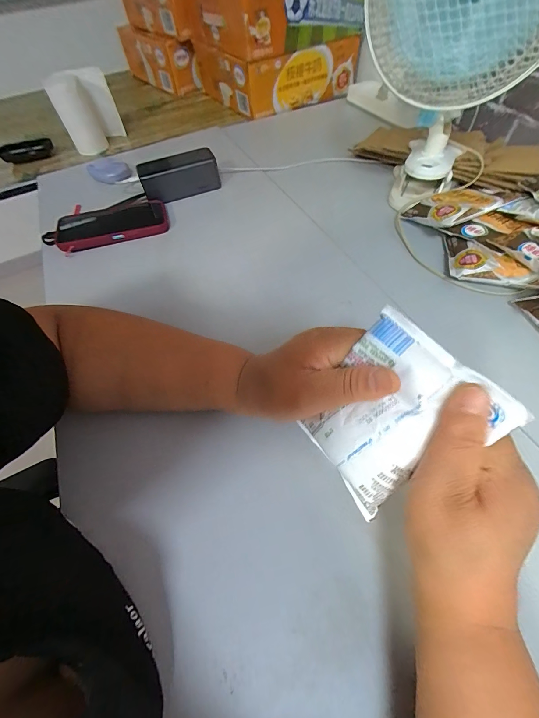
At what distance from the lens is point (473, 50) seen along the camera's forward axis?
1.036 ft

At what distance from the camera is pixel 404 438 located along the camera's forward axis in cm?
18.6

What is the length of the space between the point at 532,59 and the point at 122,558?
0.628 m

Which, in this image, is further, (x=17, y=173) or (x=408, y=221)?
(x=17, y=173)

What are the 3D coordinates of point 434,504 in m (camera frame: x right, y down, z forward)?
(0.089, 0.078, 0.162)

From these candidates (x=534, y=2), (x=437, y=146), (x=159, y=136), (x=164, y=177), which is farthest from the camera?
(x=159, y=136)

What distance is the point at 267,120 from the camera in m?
0.748

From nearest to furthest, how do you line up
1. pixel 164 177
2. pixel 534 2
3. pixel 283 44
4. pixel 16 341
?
pixel 16 341
pixel 534 2
pixel 164 177
pixel 283 44

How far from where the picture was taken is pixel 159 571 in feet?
0.767

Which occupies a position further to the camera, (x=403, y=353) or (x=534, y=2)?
(x=534, y=2)

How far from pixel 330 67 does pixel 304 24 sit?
4.58 inches

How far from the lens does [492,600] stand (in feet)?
0.486

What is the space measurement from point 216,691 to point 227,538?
0.282 feet

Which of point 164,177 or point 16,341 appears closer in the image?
point 16,341

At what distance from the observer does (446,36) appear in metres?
0.311

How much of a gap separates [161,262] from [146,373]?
0.930 ft

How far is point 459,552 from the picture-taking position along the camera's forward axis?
0.151 m

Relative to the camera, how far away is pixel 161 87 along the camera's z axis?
38.07 inches

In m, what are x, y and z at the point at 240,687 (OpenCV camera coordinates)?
(-0.019, 0.213, 0.195)

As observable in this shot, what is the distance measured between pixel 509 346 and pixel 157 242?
20.29 inches

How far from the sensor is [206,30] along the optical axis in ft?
2.400

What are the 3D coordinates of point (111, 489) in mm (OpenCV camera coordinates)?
(-139, 115, 264)

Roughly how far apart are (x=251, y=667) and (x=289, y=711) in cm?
3.1
